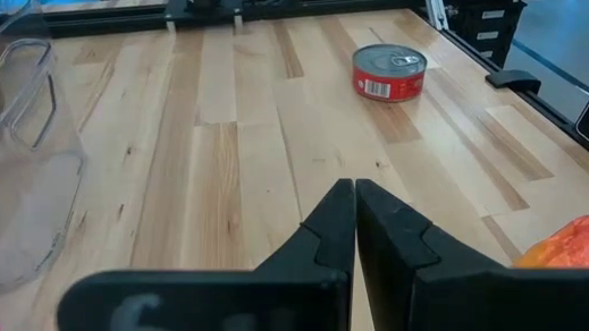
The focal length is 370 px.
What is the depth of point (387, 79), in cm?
39.4
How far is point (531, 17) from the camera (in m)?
2.870
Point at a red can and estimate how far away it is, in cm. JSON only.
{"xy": [390, 65], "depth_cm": 41.1}
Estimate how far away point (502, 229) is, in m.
0.270
